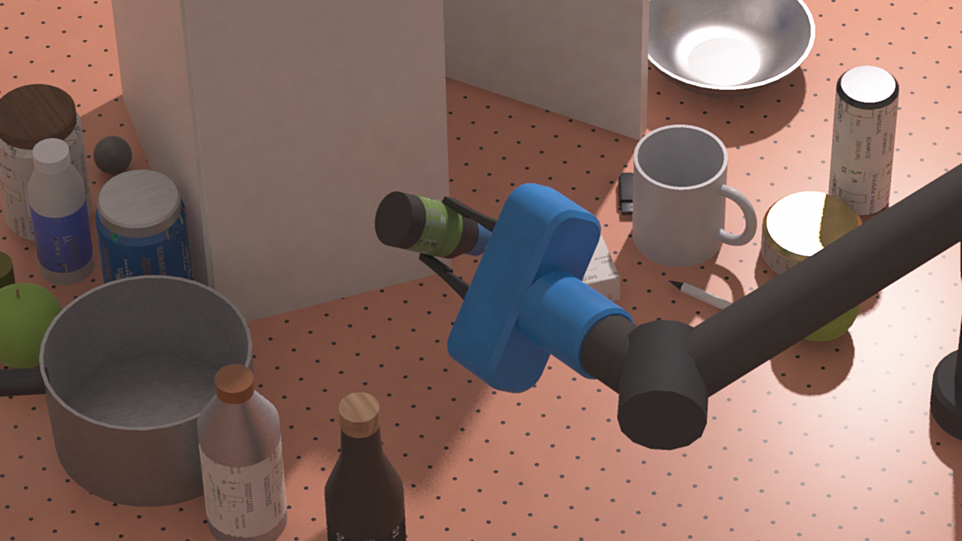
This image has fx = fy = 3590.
What's the distance from my viewpoint to the jar at x=142, y=227?
The jar at x=142, y=227 lies at roughly 2.93 m from the camera.
Work out how far the ball at x=112, y=155 is from the camera's viewpoint.
The range from the camera to the ball at x=112, y=155 is 3.12 m.
What's the distance to the bottle at x=59, y=216 from the camera position?
The bottle at x=59, y=216 sits 3.00 m from the camera.
Straight-line distance, the jar at x=142, y=227 to the bottle at x=59, y=216?
The jar at x=142, y=227 and the bottle at x=59, y=216 are 0.10 m apart.
